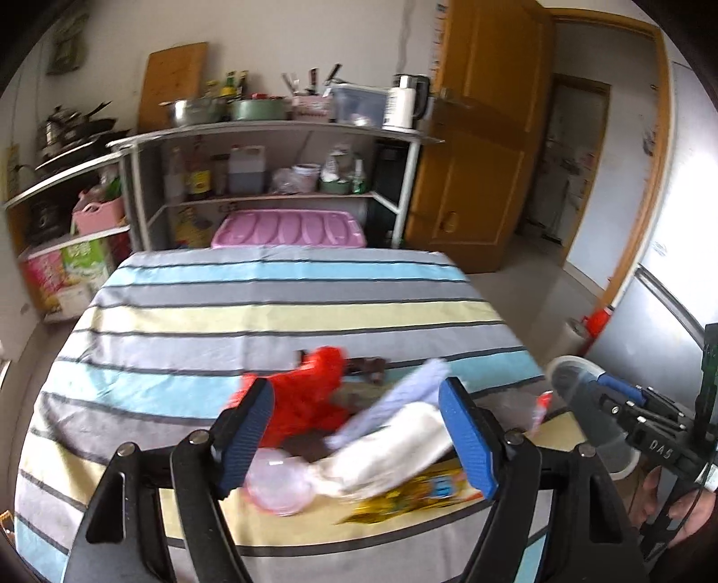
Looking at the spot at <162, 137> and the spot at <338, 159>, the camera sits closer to the spot at <162, 137>.
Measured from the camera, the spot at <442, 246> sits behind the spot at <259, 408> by 127.1 cm.
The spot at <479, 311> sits 35.5 cm from the camera.
